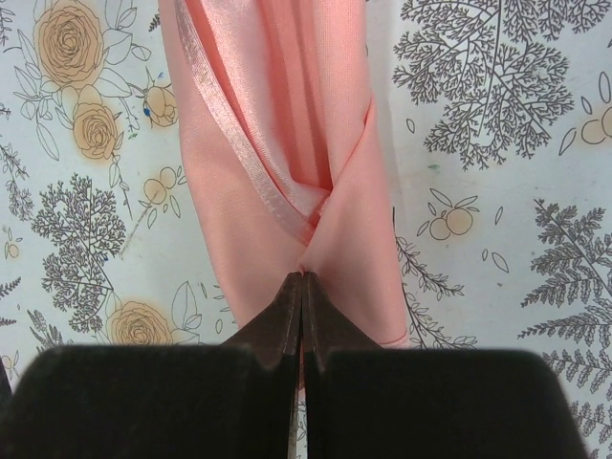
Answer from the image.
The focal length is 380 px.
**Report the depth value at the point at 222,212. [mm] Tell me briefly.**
Looks like 142 millimeters.

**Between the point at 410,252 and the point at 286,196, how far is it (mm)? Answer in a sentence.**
It's about 55 millimeters.

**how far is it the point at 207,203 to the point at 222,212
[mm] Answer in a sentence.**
It's about 6 millimeters.

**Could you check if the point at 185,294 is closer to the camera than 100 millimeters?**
No.

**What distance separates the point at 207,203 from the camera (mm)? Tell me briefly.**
Around 142 millimeters.

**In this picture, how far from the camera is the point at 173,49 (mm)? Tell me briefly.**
Around 138 millimeters.

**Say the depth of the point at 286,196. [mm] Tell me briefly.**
Estimated at 138 millimeters.

